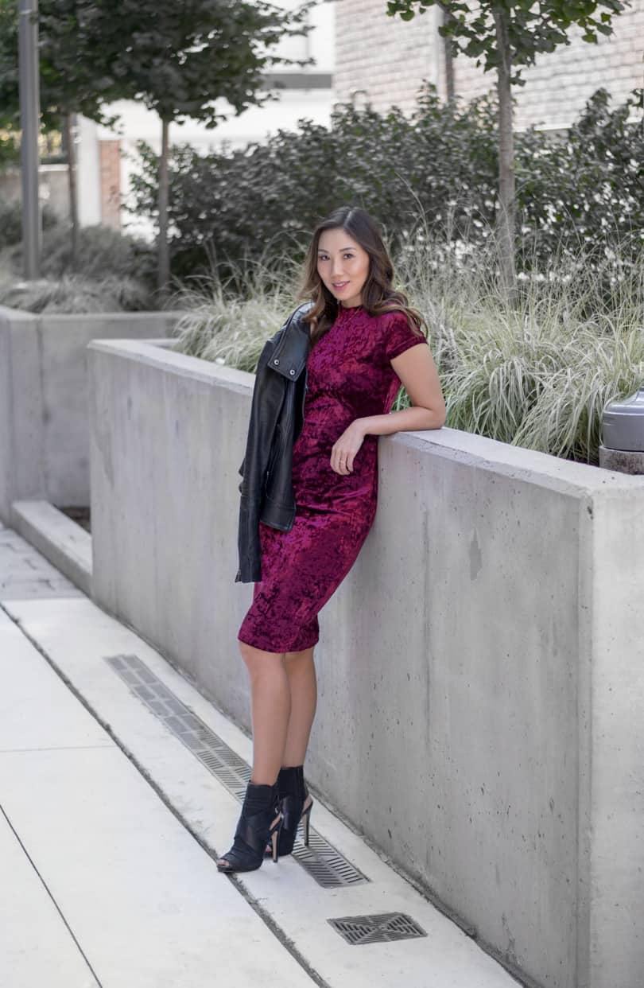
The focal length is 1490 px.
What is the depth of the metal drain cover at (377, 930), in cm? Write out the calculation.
Edges: (336, 932), (419, 925)
Physical size ≈ 22.3 cm
Size in pixels = √((419 − 336)² + (932 − 925)²) = 83 px
Distance from the camera = focal length × physical size / size in pixels = 1490 × 22.3 / 83 = 400.3 cm
